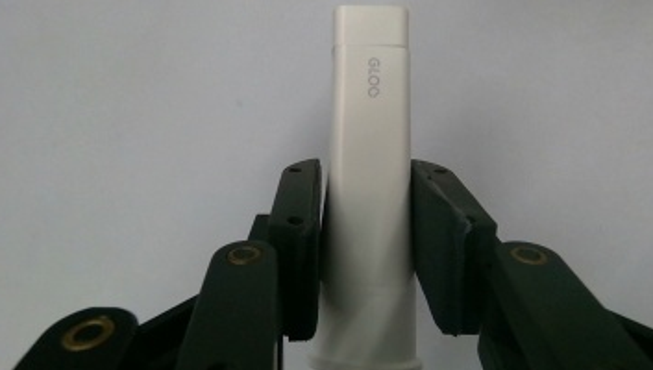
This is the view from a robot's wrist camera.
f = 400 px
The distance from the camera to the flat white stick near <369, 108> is 8.5 centimetres.
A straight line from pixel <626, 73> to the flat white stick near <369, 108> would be 12.0 centimetres long.
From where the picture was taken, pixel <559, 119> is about 14.8 centimetres away.
